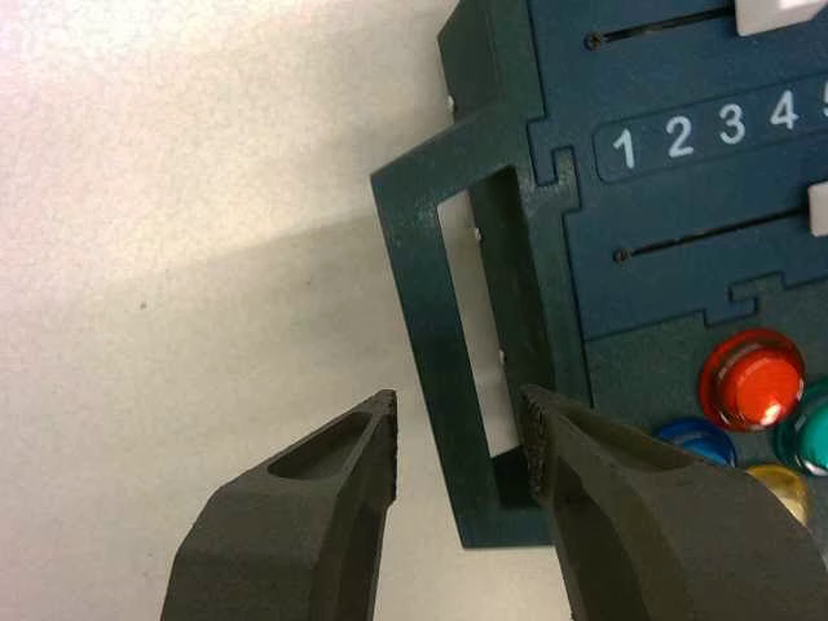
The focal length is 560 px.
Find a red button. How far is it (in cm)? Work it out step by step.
Pixel: (753, 369)
Edges: (700, 379), (802, 379)
Size in the image = 802 − 700 = 102 px
Actual size ≈ 2.8 cm
Depth = focal length × actual size ÷ size in the image = 560 × 2.8 ÷ 102 = 15.4 cm
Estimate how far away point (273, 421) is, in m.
0.249
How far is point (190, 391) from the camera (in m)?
0.241
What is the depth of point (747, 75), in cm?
14.3
